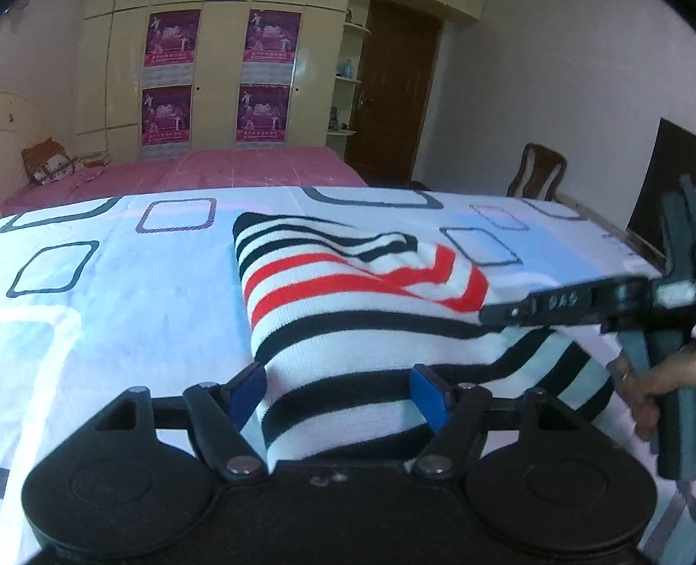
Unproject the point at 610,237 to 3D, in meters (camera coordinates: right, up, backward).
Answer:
(0.752, 0.162, -0.654)

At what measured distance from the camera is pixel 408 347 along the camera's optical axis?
0.166 metres

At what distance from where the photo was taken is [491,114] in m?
2.215

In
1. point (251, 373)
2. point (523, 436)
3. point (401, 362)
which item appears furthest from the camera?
point (401, 362)

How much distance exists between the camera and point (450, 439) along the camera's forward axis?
6.9 cm

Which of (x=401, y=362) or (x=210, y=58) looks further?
(x=210, y=58)

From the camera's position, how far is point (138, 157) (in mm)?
1905

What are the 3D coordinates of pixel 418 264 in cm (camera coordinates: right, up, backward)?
(6.7, 2.7, -26.9)

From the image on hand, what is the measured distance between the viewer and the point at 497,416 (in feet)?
0.287

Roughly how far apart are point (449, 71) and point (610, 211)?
7.047 feet

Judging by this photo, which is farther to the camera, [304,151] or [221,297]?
[304,151]

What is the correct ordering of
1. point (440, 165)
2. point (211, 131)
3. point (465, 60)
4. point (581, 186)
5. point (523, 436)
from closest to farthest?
point (523, 436) → point (581, 186) → point (211, 131) → point (465, 60) → point (440, 165)

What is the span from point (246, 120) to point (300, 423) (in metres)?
2.459

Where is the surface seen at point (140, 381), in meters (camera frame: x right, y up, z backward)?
(-0.127, -0.055, -0.174)

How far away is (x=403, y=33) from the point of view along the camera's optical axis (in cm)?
229.6

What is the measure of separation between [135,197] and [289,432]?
471 mm

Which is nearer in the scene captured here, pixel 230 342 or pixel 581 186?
pixel 230 342

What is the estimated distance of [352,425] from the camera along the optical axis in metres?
0.129

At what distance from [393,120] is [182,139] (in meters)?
2.012

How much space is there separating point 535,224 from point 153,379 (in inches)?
27.25

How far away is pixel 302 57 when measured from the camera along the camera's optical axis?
1901mm

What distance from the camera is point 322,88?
2.116 meters
